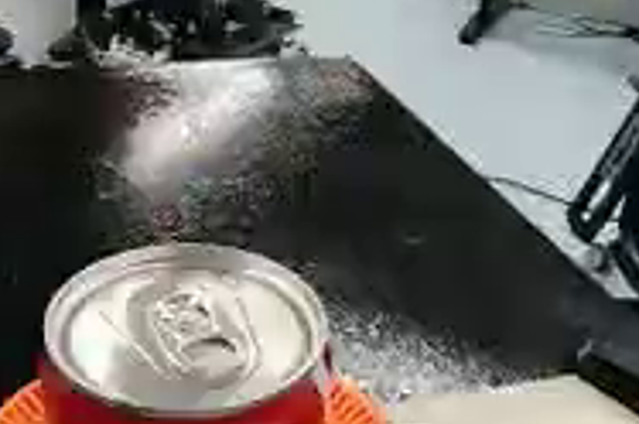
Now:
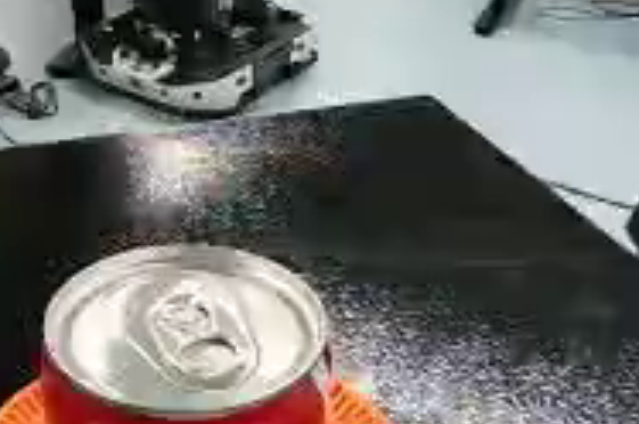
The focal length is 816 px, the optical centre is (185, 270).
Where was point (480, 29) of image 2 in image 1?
[465, 38]
